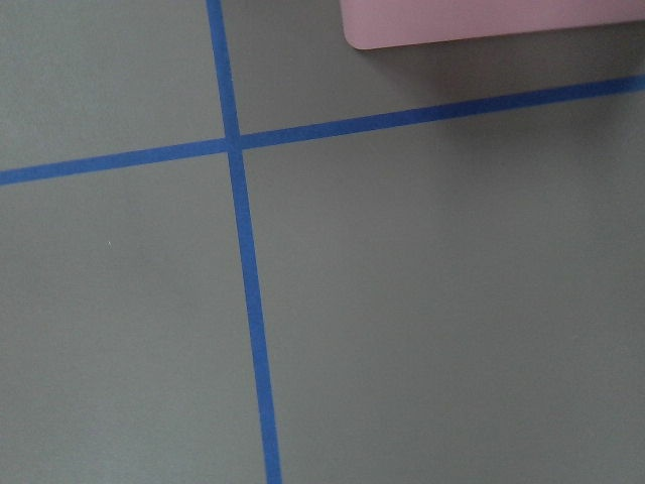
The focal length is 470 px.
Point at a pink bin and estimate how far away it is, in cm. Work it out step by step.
Location: (375, 24)
Edge pixels: (344, 24), (597, 24)
Span in the image = 597 − 344 = 253 px
True span ≈ 16.2 cm
Depth = focal length × true span ÷ span in the image = 470 × 16.2 ÷ 253 = 30.1 cm
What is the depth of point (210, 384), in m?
0.31
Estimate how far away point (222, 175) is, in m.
0.31
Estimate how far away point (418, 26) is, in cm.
28.9
